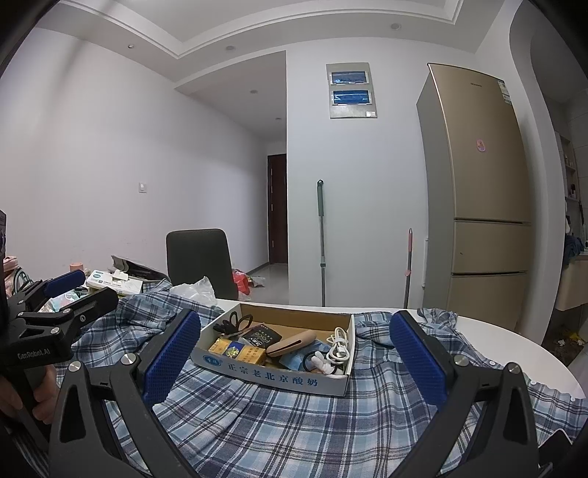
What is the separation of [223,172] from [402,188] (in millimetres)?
2376

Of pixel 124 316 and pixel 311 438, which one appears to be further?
pixel 124 316

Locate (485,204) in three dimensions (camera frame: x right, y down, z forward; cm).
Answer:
(87.5, -18.5, 73.7)

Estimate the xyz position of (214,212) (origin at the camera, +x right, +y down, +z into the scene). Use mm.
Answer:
(-997, -423, 2730)

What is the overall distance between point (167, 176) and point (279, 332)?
209.1 cm

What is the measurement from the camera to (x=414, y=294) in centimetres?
133.8

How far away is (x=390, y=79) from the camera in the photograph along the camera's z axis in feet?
3.893

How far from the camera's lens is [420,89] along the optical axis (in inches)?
44.58

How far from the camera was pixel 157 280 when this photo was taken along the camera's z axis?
24.05 inches

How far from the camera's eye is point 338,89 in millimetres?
1306

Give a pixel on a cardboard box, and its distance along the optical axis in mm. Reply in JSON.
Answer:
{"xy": [279, 375], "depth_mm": 252}

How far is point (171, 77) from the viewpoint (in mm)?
1578

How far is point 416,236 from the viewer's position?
129.9 centimetres

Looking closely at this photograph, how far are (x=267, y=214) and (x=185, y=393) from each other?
4226 mm

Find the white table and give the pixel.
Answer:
(515, 346)

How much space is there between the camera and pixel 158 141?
1.704 metres

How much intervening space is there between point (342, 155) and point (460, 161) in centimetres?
78.9

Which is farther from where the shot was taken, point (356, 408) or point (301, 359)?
point (301, 359)

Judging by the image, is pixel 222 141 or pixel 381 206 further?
pixel 222 141
